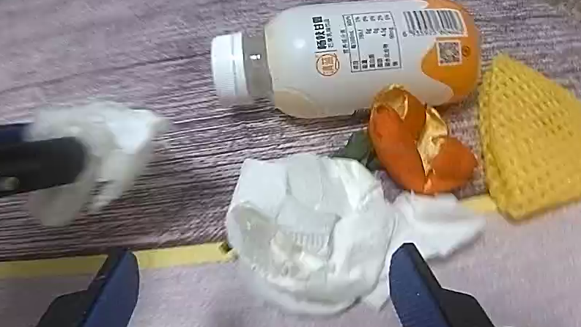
**Question:** What's the bottle located at [318, 59]'s width? A rough figure will do.
**Answer:** My estimate is 6 centimeters.

**Question:** How far is the bottle located at [318, 59] from me, looking through this camera? A rough figure will do.
**Answer:** It's about 22 centimeters away.

